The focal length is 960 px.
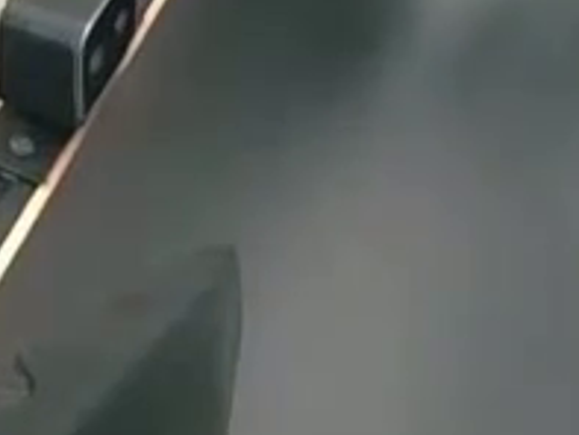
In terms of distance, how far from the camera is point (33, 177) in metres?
0.304

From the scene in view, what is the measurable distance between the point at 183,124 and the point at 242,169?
0.025 m

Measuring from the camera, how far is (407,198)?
0.338m

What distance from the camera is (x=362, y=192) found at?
0.333 metres

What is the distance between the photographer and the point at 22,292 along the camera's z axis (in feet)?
0.941

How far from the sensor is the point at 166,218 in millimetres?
309

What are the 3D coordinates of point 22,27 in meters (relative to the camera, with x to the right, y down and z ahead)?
(-0.076, -0.055, 0.276)

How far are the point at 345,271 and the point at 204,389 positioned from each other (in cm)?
22.7

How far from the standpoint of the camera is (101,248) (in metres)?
0.299

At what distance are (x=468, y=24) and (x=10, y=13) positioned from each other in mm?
192

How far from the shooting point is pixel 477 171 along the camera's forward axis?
1.152 feet

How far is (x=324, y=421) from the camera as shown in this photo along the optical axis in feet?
0.956

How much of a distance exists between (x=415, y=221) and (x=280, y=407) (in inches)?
3.30

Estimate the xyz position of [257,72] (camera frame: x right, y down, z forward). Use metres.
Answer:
(-0.011, -0.053, 0.347)

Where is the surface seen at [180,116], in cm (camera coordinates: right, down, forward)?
(-3.6, -3.5, 32.9)

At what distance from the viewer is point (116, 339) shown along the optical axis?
0.269 feet
